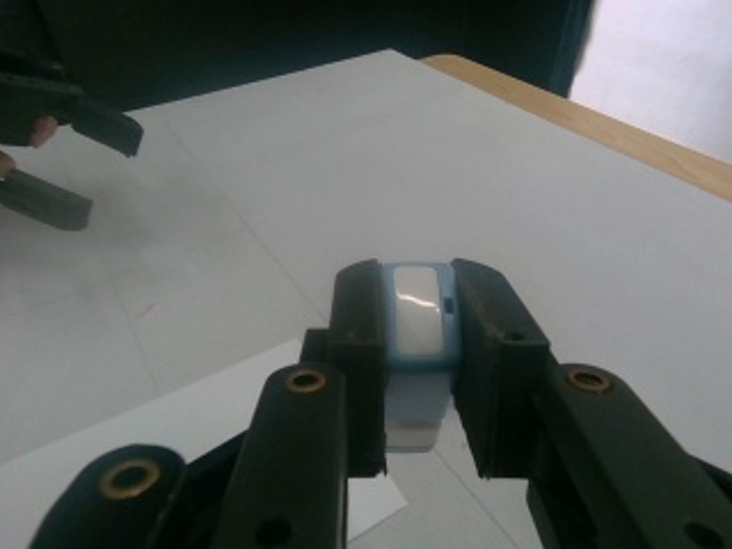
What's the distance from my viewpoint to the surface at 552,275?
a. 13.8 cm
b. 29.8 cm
b.

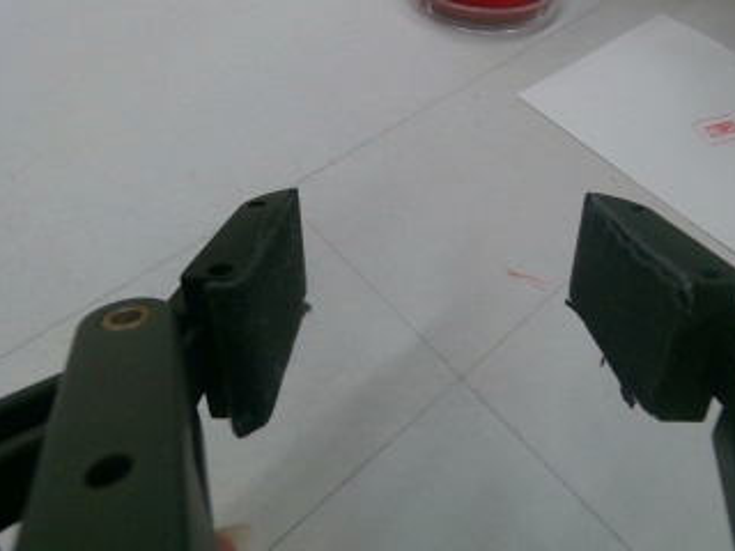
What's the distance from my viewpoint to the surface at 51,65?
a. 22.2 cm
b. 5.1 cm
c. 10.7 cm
a.

